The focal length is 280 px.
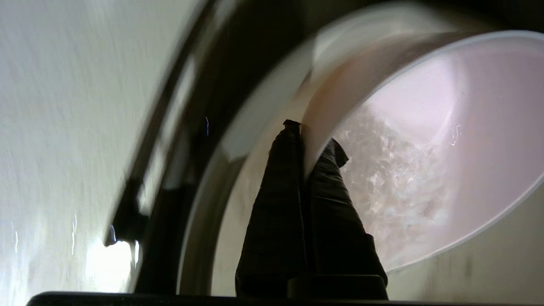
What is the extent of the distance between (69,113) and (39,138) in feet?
0.08

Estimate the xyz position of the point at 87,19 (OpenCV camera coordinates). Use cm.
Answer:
(-13.7, -10.1, 20.3)

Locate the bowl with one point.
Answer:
(489,106)

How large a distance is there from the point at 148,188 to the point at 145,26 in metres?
0.13

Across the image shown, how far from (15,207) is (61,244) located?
0.04 metres

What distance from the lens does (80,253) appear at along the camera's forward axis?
200mm

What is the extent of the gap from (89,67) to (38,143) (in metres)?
0.06

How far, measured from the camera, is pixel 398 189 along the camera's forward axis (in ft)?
0.58

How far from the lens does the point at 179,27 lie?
0.22 meters

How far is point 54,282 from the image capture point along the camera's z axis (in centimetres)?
19.3

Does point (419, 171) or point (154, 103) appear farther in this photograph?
point (154, 103)

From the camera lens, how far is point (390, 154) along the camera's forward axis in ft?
0.55

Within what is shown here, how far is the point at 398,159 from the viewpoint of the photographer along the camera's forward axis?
16.8cm

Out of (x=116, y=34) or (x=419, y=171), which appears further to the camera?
(x=116, y=34)

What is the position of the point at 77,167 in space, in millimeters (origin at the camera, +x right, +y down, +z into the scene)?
(-141, 9, 198)

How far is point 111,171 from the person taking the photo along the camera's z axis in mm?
207

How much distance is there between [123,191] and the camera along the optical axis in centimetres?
21.1
